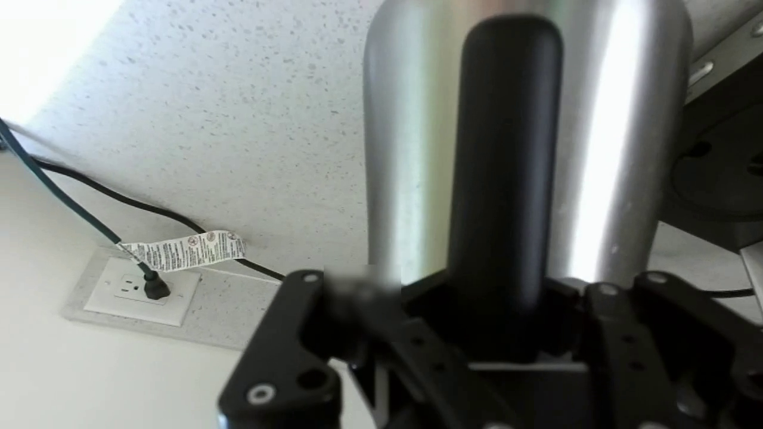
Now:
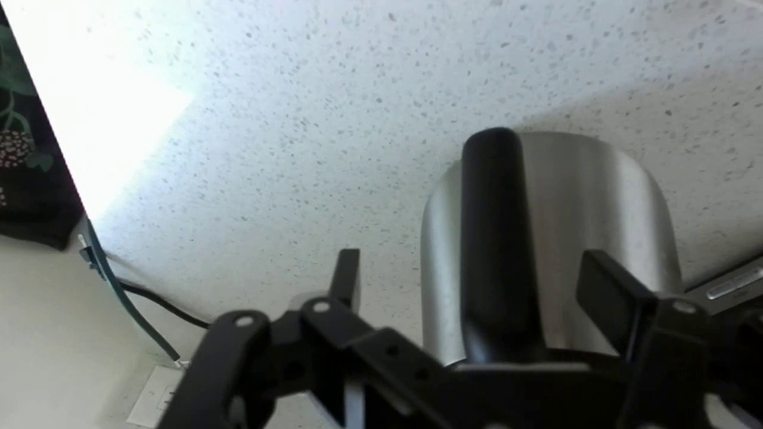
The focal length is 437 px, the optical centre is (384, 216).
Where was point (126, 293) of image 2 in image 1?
[45, 172]
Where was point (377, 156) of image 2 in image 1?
out of view
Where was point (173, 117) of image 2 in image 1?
out of view
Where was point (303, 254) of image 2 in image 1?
[210, 105]
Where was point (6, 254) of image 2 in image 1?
out of view
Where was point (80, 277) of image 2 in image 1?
[23, 175]
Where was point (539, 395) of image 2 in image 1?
on the gripper
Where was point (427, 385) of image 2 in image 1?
on the gripper
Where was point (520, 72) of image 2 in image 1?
out of view
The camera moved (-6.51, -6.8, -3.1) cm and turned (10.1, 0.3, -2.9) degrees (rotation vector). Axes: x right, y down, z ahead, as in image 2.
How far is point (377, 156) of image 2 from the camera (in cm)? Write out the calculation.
In image 1: out of view, so can't triangulate
Depth by eye: about 29.8 cm
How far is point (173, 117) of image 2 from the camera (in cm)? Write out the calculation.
In image 1: out of view, so can't triangulate
Depth by eye: about 30.2 cm
